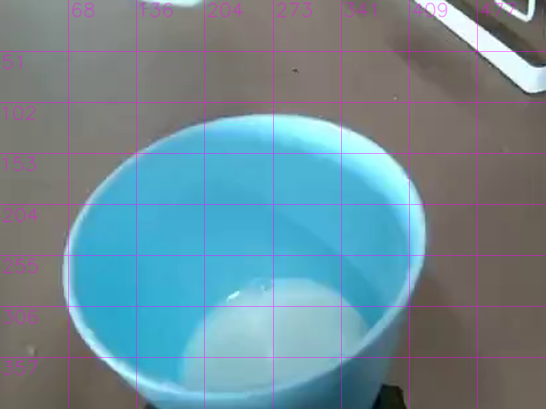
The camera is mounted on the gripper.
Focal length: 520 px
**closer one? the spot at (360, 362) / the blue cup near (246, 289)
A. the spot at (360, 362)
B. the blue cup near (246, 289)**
A

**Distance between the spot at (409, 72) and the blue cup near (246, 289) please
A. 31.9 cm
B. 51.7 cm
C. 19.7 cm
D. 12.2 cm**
C

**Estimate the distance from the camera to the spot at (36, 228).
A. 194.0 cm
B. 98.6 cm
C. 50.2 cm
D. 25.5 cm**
D

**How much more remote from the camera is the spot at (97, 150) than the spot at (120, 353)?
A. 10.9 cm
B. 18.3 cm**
B

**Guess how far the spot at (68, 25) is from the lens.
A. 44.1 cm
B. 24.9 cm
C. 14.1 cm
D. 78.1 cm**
A

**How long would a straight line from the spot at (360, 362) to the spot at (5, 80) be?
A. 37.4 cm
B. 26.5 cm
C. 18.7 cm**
A

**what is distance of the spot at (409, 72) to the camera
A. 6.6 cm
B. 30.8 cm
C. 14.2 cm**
B

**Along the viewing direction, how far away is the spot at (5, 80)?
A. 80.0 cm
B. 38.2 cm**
B

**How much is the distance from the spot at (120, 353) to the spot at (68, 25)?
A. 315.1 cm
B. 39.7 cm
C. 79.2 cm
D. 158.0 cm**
B

